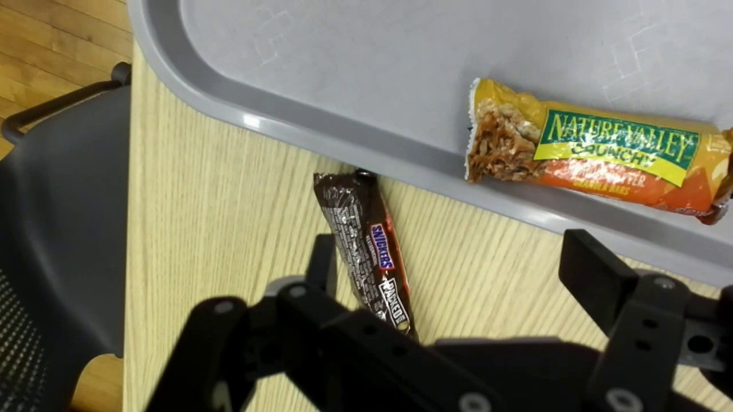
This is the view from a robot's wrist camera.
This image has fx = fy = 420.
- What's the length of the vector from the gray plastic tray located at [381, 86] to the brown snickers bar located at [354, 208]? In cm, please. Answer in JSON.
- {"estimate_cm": 6.6}
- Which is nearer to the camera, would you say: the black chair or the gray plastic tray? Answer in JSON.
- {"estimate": "gray plastic tray"}
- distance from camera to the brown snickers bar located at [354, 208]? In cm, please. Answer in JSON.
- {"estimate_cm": 22.6}
